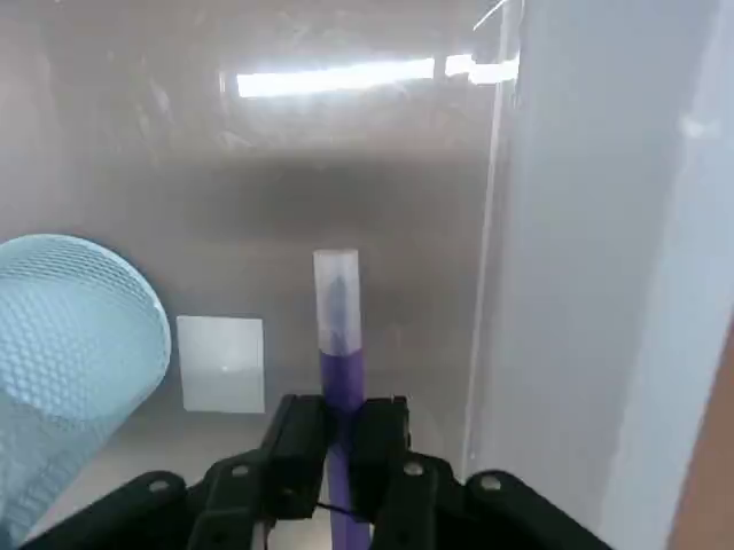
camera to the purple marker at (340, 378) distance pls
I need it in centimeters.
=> Roughly 13.4 cm
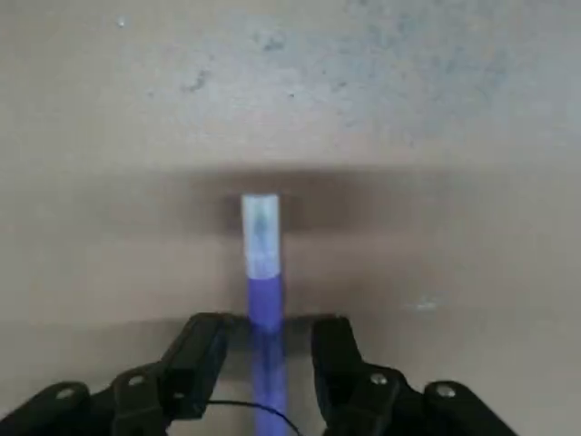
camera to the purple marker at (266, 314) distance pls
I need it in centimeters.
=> Roughly 15.0 cm
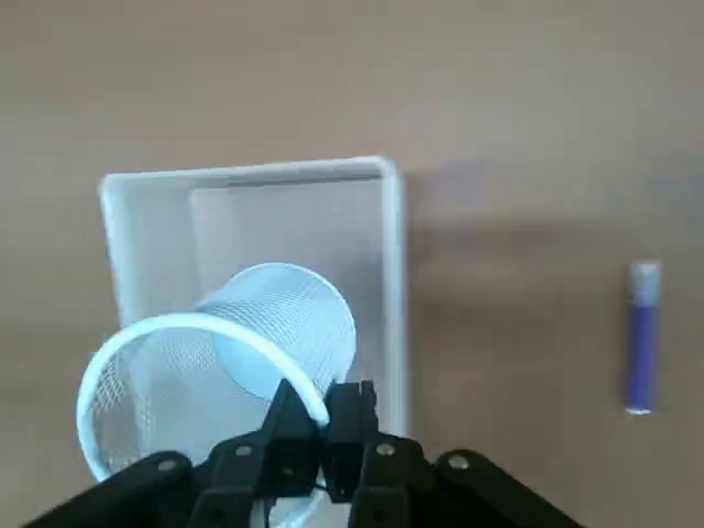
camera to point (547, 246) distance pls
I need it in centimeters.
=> Roughly 36.3 cm
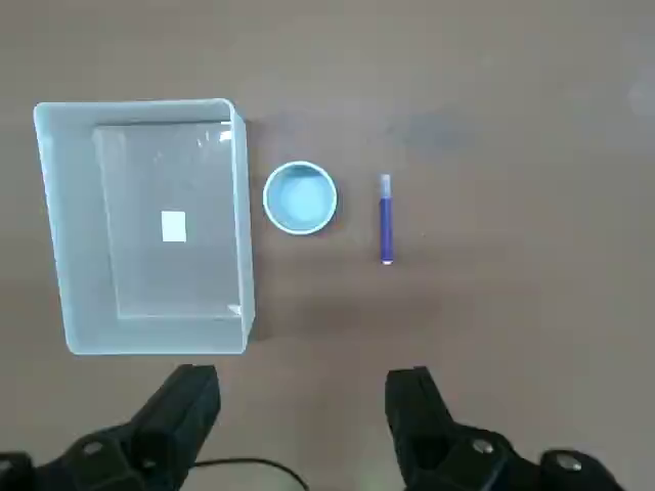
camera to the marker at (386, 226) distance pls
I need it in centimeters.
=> Roughly 57.5 cm
